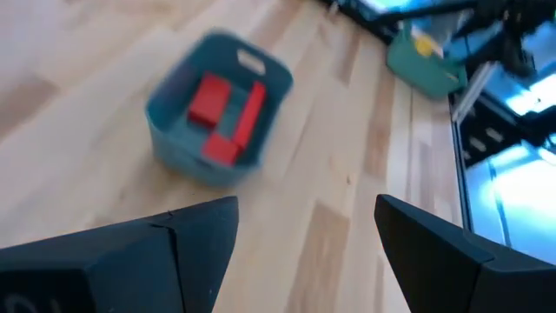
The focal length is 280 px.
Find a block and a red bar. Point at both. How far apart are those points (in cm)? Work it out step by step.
Block: at (209, 103), depth ≈ 29.7 cm
Red bar: at (221, 149), depth ≈ 25.9 cm
Gap in the image plane ≈ 5.4 cm
Depth gap = 29.7 - 25.9 = 3.8 cm
Straight-line distance = sqrt(gap in the image plane^2 + depth gap^2) = sqrt(5.4^2 + 3.8^2) = 6.6 cm
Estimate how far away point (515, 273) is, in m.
0.050
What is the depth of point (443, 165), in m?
0.464
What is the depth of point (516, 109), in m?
0.657
